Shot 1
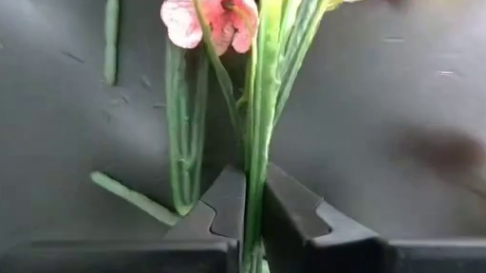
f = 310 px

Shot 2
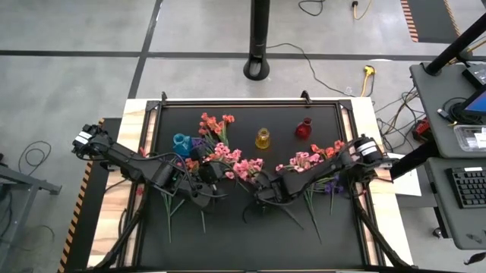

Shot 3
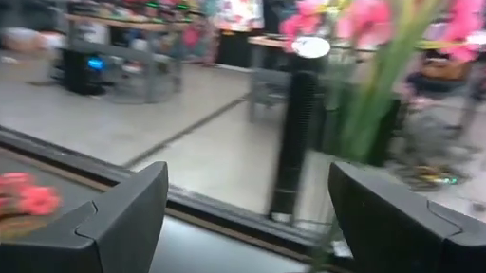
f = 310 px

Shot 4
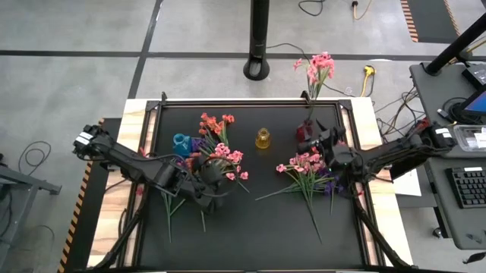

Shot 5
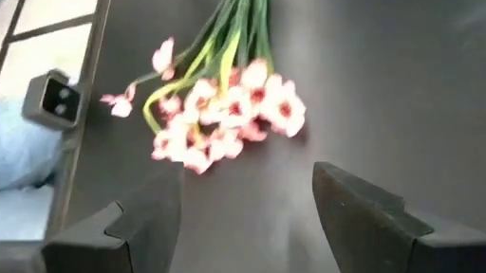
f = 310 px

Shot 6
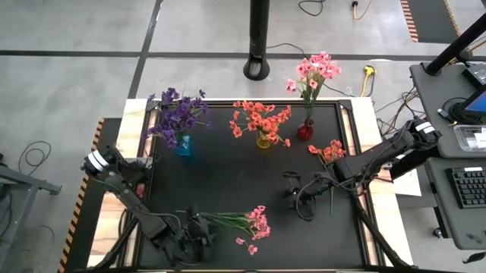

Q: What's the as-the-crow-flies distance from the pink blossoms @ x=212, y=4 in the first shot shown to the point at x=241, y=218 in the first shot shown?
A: About 6 centimetres.
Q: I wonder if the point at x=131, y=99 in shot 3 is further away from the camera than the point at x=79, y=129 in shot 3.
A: yes
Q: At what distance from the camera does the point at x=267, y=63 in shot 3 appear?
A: Maybe 300 centimetres.
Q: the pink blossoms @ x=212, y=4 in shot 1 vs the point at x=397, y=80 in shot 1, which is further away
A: It would be the point at x=397, y=80 in shot 1.
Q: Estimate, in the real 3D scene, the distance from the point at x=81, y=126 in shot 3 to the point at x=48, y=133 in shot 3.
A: approx 28 centimetres
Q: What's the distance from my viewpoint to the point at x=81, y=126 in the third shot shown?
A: The camera is 266 centimetres from the point at x=81, y=126 in the third shot shown.
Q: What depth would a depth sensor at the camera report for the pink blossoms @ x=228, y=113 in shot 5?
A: Looks like 23 centimetres.
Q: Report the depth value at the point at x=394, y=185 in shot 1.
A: Roughly 14 centimetres.
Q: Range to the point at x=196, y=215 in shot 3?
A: Somewhere near 41 centimetres.
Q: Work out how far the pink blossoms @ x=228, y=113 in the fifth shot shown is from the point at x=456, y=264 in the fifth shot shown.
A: That's roughly 19 centimetres.
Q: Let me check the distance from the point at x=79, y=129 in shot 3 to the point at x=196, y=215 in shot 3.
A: It comes to 258 centimetres.
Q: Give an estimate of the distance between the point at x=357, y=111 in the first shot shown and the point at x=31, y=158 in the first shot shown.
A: Estimated: 15 centimetres.
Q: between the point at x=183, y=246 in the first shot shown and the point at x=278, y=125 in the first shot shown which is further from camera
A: The point at x=278, y=125 in the first shot shown sits farther back.
